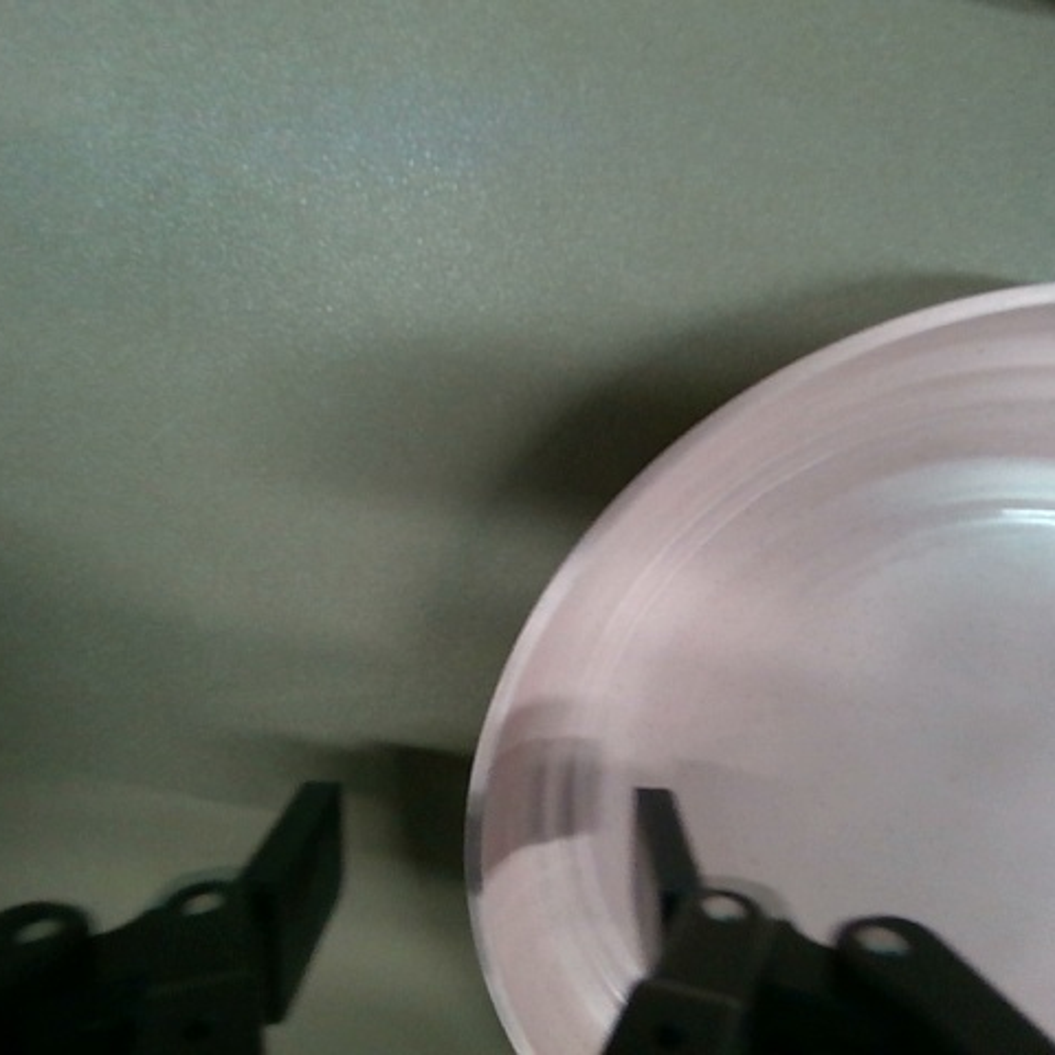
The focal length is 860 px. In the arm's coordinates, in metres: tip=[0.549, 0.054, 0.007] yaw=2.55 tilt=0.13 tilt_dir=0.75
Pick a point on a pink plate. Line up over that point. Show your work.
Pink plate: at (928, 660)
Going straight down, the gripper lands at: (485, 859)
Offset right in the picture ≈ 0.086 m
Offset up in the picture ≈ 0.036 m
Picture right, in the arm's axes = (cos(yaw), sin(yaw)) = (cos(2.55), sin(2.55)) = (-0.830, 0.558)
Picture up, in the arm's axes = (-sin(yaw), cos(yaw)) = (-0.558, -0.830)
Move = offset right * picture right + offset up * picture up = 0.086 * (-0.830, 0.558) + 0.036 * (-0.558, -0.830) = (-0.091, 0.018) m
New position = tip + move = (0.549, 0.054) + (-0.091, 0.018) = (0.458, 0.072) m
Length of the move = sqrt((-0.091)^2 + 0.018^2) = 0.093 m
Lined up before moving (within 0.02 m)? 0.093 >= 0.02, so no
